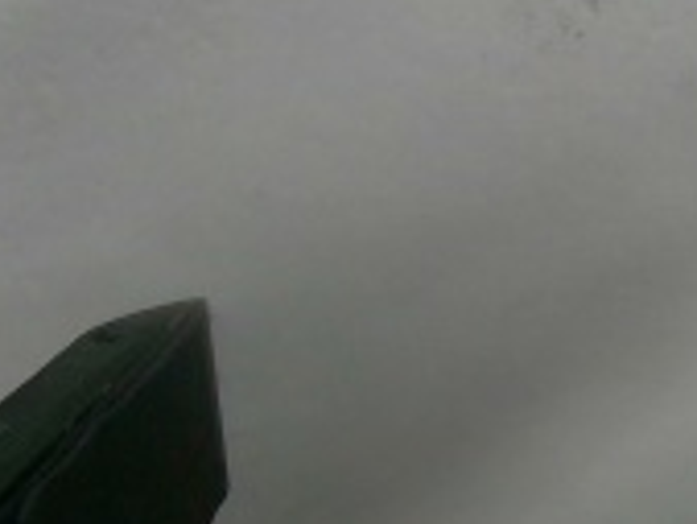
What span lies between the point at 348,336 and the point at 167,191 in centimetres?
2.9

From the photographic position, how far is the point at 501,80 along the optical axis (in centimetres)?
11.6

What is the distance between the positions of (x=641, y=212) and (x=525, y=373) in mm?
28

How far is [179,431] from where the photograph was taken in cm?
9.1

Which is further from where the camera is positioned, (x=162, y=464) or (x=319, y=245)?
(x=319, y=245)

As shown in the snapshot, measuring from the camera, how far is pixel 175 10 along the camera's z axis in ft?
0.372

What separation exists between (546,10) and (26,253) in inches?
2.83

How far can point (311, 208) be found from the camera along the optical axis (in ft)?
0.387

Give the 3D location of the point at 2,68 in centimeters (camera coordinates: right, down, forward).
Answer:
(-4.0, -2.3, 11.4)

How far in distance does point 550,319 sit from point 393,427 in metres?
0.026

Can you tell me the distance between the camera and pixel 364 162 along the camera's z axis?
117 millimetres

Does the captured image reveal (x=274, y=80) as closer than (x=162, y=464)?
No

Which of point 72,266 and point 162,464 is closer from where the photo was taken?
point 162,464

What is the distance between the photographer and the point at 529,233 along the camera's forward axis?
0.120 meters

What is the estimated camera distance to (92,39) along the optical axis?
0.114m

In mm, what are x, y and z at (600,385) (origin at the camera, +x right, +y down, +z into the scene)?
(36, 18, 124)

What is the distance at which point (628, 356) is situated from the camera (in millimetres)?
123

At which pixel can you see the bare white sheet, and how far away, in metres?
(496, 204), 0.119 metres
